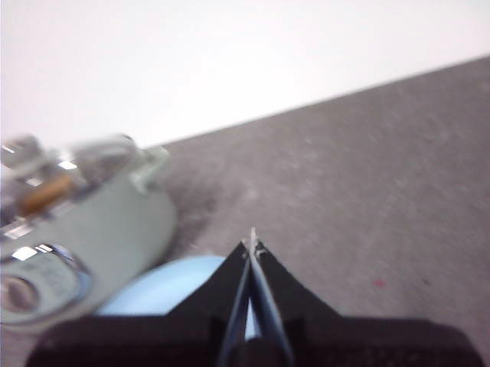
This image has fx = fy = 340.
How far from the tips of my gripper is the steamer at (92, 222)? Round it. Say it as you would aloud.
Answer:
Eleven inches
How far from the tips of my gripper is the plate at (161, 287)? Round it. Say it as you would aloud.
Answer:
Eleven inches
